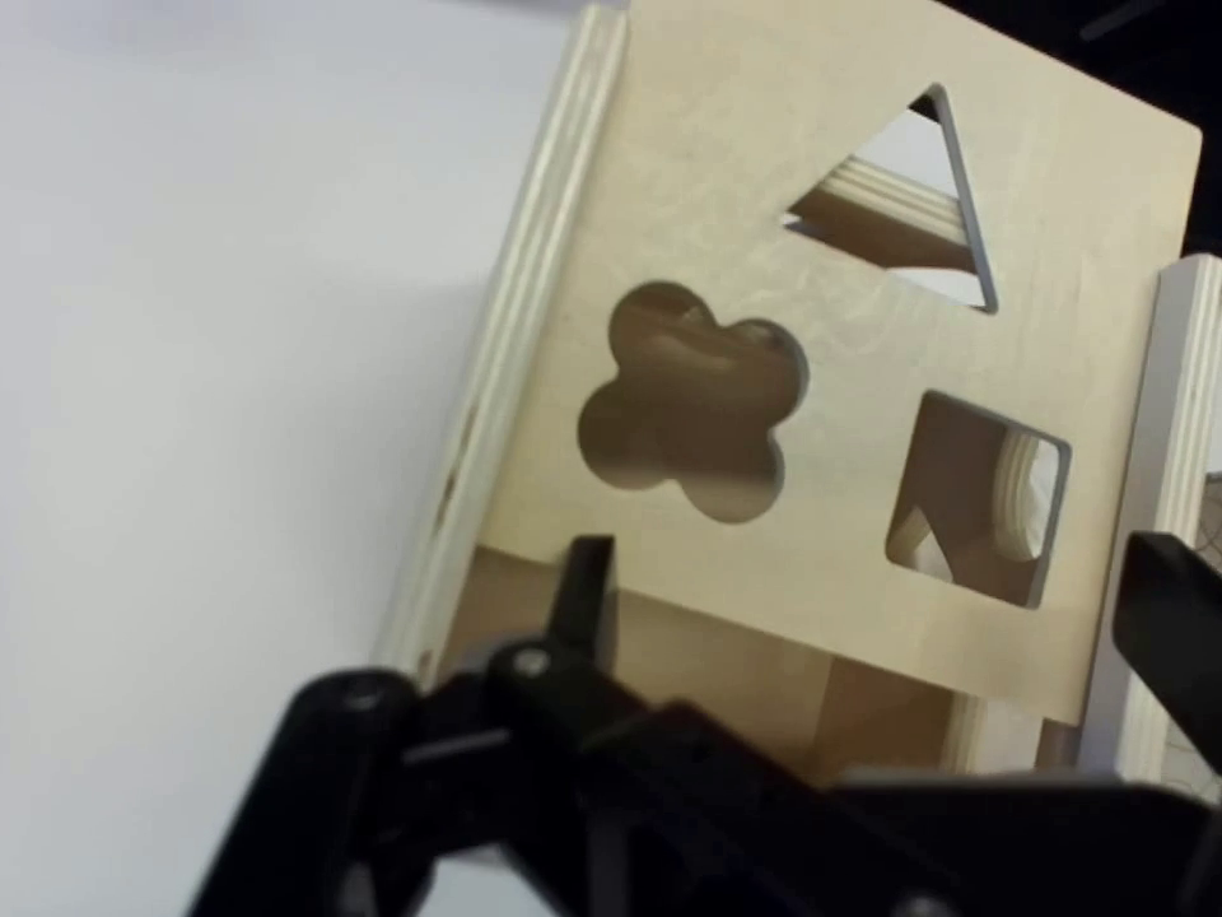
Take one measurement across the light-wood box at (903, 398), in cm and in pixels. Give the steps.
Actual size ≈ 13.4 cm
Edges: (491, 296), (1202, 472)
Apparent size = √((1202 − 491)² + (472 − 296)²) = 732 px
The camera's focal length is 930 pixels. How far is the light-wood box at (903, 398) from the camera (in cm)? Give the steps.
Distance = focal length × actual size ÷ apparent size = 930 × 13.4 ÷ 732 = 17.0 cm
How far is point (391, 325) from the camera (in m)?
0.27
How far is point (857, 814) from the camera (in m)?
0.08
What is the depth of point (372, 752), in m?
0.10
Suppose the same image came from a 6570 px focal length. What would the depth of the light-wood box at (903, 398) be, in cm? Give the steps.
Distance = focal length × actual size ÷ apparent size = 6570 × 13.4 ÷ 732 = 120.3 cm
